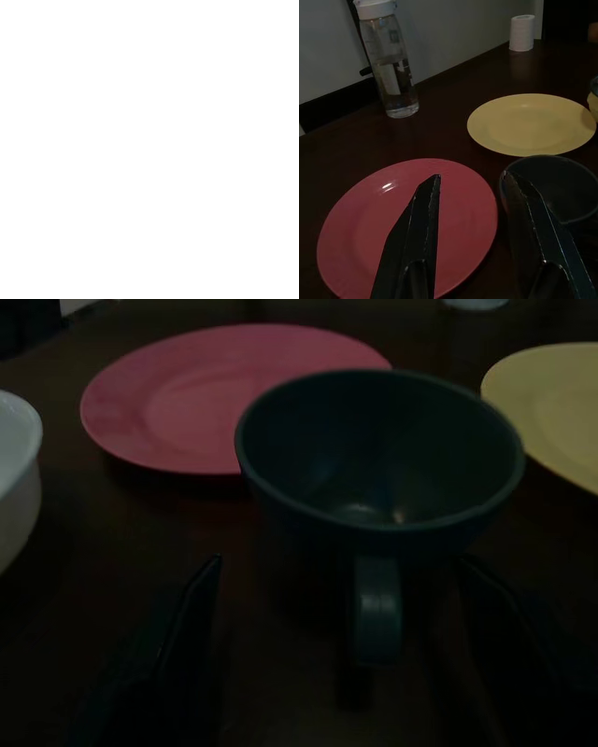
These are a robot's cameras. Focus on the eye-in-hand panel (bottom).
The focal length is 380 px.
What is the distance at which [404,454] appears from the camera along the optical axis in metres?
0.175

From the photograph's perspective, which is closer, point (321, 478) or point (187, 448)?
point (321, 478)

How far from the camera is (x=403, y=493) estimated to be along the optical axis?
0.175m

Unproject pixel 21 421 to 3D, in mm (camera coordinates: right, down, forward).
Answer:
(-124, -40, 165)

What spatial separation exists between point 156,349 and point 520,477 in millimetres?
283

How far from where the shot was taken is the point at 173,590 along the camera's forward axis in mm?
83

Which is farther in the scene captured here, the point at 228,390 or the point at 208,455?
the point at 228,390

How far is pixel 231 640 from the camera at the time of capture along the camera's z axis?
134 mm

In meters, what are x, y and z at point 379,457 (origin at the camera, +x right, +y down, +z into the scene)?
(0.036, -0.027, 0.179)

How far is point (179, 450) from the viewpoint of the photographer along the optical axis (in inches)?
8.51

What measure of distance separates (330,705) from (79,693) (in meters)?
0.081

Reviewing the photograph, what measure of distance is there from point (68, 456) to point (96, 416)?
30 mm

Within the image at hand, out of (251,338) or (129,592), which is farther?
(251,338)

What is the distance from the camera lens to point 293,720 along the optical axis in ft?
0.375

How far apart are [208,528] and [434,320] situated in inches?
13.12

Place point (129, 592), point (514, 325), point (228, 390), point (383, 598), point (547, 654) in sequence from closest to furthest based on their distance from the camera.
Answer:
point (547, 654) → point (383, 598) → point (129, 592) → point (228, 390) → point (514, 325)

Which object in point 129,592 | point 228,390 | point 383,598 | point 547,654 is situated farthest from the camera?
point 228,390

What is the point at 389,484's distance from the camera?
0.587 feet

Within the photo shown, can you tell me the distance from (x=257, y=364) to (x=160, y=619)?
0.273 metres

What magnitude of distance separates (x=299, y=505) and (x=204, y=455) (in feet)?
0.389

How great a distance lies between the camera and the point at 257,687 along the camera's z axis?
0.400ft

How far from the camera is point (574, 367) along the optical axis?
0.885 feet

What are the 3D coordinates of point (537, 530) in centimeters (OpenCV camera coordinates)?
(10.7, 0.8, 17.4)
